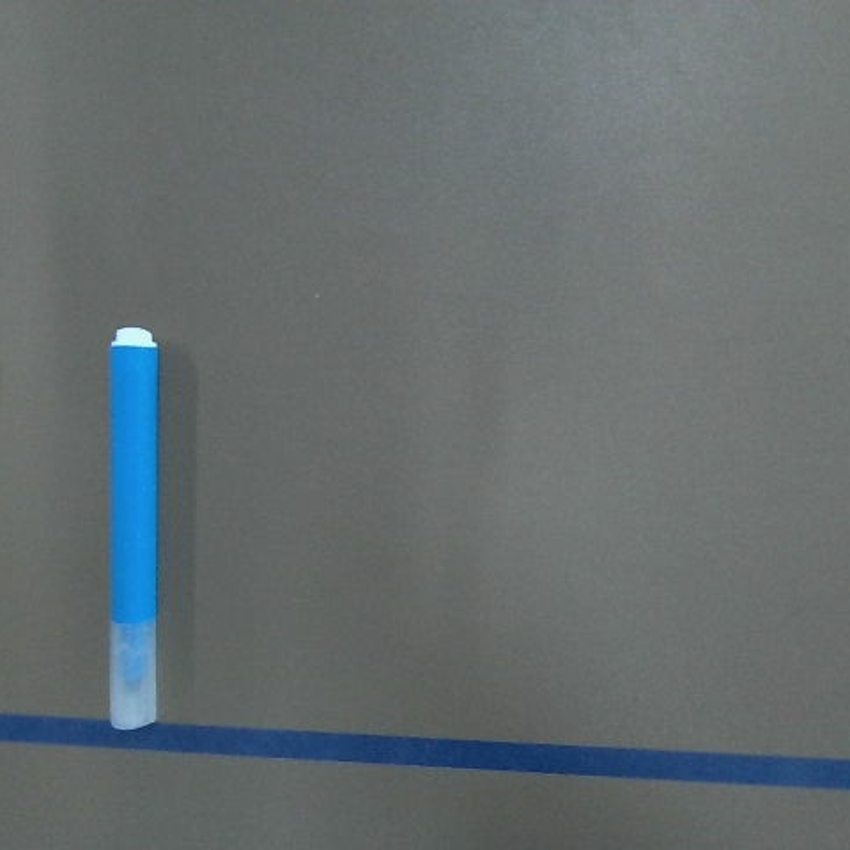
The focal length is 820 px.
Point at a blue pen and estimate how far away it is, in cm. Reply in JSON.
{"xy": [135, 358], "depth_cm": 26.9}
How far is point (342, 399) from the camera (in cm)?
27.7
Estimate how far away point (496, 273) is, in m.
0.271
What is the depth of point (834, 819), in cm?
26.7
